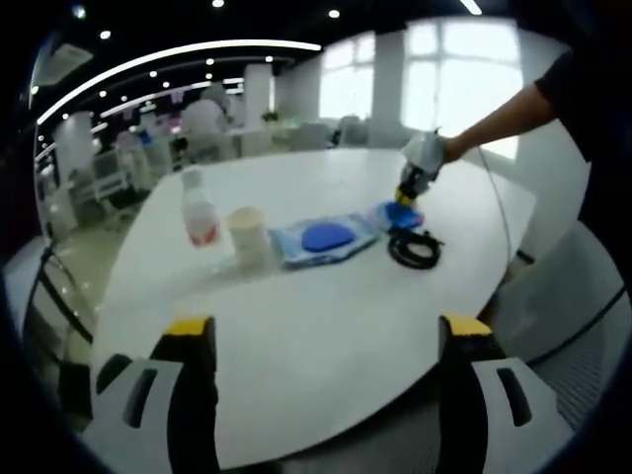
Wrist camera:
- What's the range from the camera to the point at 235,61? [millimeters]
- 3785mm
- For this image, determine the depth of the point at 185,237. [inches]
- 15.8in
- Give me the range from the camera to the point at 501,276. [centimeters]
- 31.7cm
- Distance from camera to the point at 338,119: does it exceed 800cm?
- nope
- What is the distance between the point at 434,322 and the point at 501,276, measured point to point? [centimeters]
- 22.7cm
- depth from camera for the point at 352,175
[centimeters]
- 82.5cm
